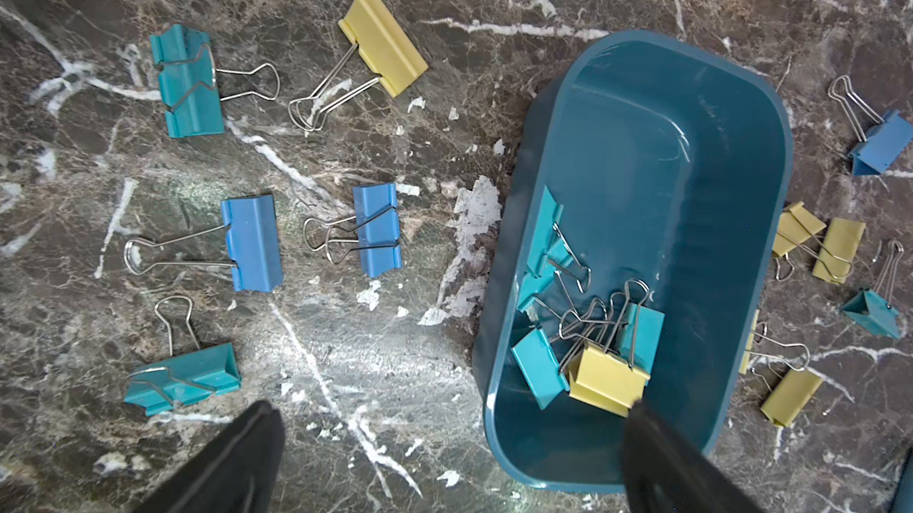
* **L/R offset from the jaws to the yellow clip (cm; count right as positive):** 10.9
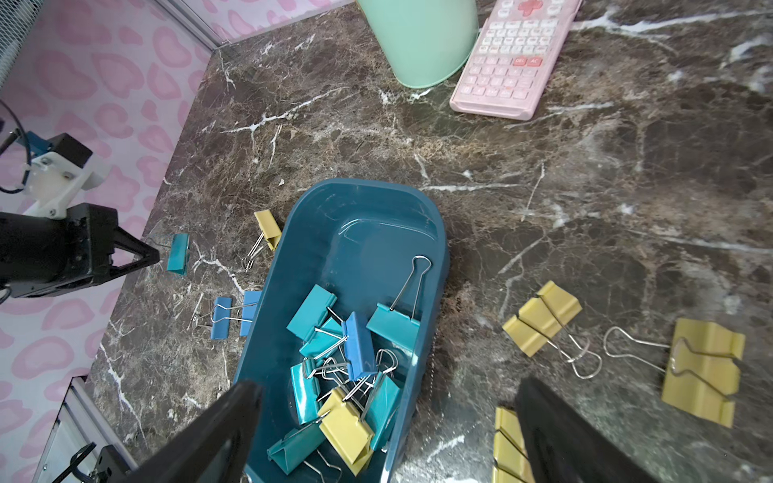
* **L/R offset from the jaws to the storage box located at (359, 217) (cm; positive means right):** -3.0
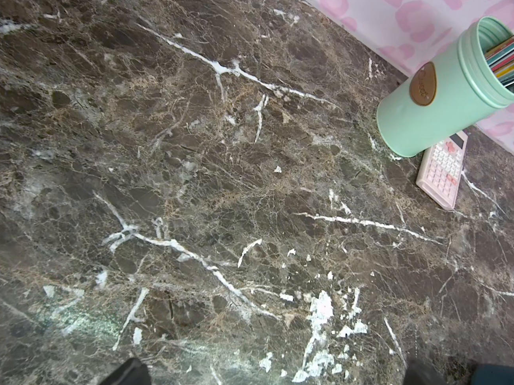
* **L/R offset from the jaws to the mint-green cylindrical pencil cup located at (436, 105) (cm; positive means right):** 21.9
